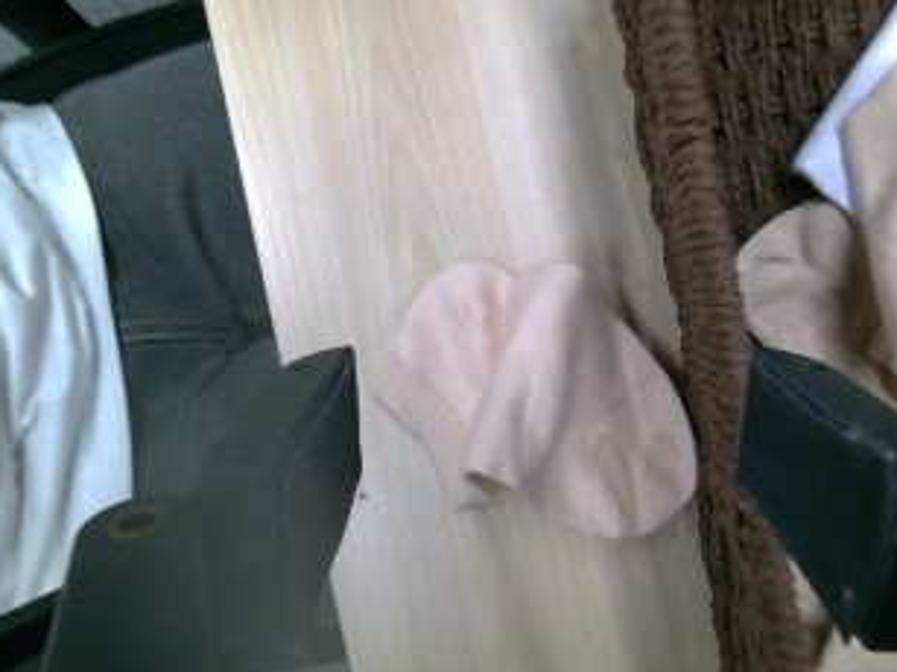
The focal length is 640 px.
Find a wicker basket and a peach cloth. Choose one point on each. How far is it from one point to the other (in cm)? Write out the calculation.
Wicker basket: at (740, 65), depth ≈ 23.6 cm
Peach cloth: at (527, 387), depth ≈ 21.7 cm
Gap in the image plane ≈ 14.4 cm
Depth gap = 23.6 - 21.7 = 1.9 cm
Distance = √(gap in the image plane² + depth gap²) = √(14.4² + 1.9²) = 14.5 cm
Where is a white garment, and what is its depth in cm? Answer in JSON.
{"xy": [1, 416], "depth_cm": 29.7}
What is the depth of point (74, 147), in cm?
36.5
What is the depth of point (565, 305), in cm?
22.1
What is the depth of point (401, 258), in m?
0.264
